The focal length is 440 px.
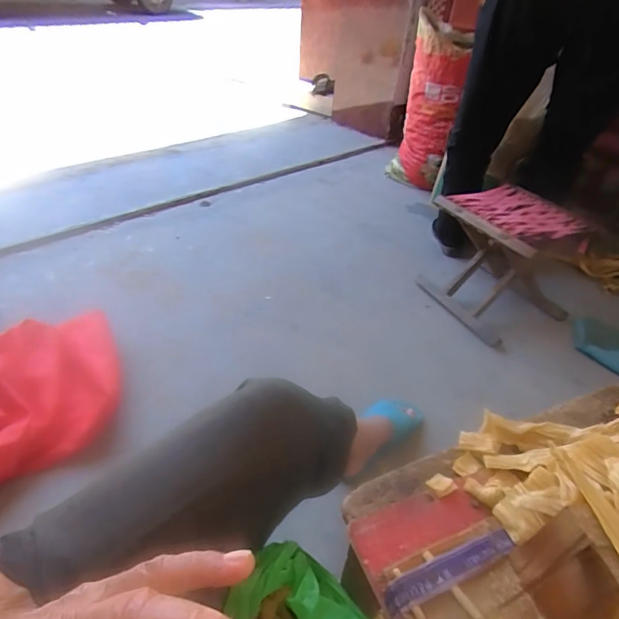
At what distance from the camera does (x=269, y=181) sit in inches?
72.73

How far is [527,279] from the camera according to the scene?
1272 mm

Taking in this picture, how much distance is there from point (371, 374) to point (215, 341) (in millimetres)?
402

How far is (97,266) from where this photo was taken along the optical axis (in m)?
1.330

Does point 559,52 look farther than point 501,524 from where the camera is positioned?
Yes

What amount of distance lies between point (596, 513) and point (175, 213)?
152.0 cm

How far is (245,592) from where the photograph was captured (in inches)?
14.95

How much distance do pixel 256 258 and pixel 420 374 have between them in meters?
0.628

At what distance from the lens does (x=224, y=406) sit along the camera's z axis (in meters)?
0.436

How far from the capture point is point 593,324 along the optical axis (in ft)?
3.972

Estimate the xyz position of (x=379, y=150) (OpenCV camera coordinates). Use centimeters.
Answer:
(35.0, -79.8, 222.0)

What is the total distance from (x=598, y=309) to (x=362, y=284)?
2.227 ft

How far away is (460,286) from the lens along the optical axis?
1254 mm

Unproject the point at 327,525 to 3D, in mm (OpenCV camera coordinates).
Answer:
(33, 384, 787)

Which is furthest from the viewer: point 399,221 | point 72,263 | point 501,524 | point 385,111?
point 385,111

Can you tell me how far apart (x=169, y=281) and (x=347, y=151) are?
50.34 inches

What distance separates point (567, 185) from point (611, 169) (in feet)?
1.502

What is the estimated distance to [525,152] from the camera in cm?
132.8

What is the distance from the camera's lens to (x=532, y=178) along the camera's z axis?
1377mm

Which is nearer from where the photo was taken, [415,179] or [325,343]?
[325,343]

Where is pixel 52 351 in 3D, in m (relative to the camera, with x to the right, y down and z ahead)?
(-0.548, 0.089, 0.944)

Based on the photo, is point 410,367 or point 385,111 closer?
point 410,367

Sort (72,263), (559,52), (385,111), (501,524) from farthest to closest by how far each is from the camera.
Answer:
(385,111)
(72,263)
(559,52)
(501,524)
